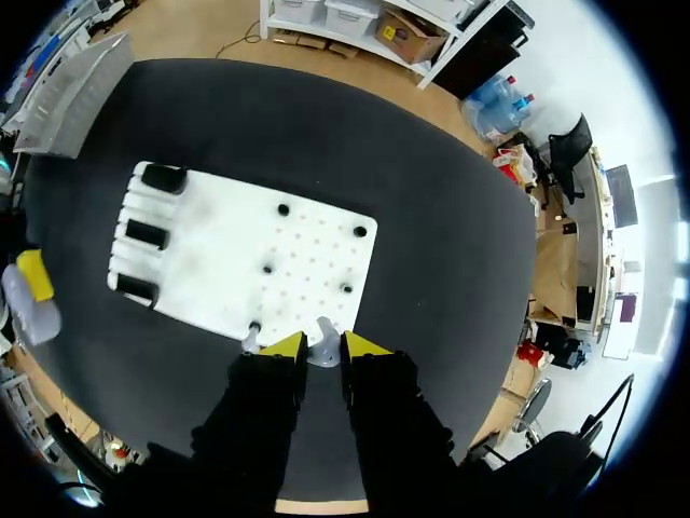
Question: In this photo, does the white board at pixel (217, 248) lie less than 0.4m from the point the shot was taken from?
Answer: Yes.

Question: What is the direct line distance between the pegs at pixel (345, 287) and pixel (336, 192), in m?
Answer: 0.100

Question: From where this photo was taken, how far away is pixel (329, 295), in m?
Answer: 0.229

